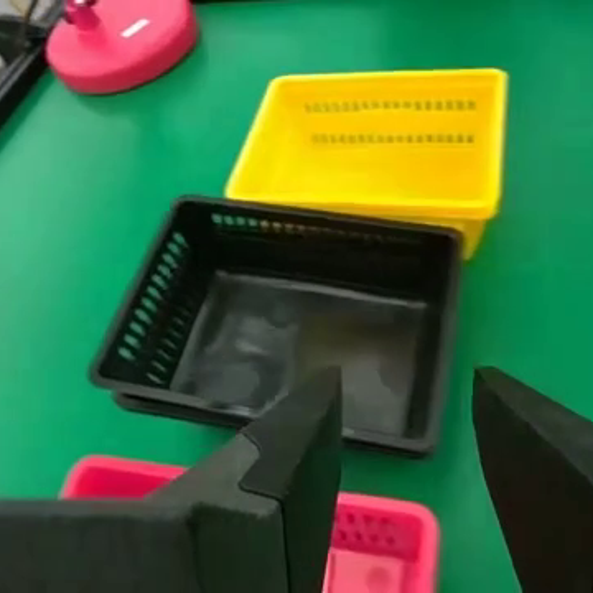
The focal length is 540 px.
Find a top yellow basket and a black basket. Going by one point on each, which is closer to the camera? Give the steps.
Top yellow basket: at (374, 142), depth ≈ 37.7 cm
Black basket: at (279, 294), depth ≈ 32.9 cm
Depths: 32.9 < 37.7
Closer to the camera: black basket
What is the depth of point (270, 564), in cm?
5.5
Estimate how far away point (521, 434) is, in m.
0.080
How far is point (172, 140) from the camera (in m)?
0.446
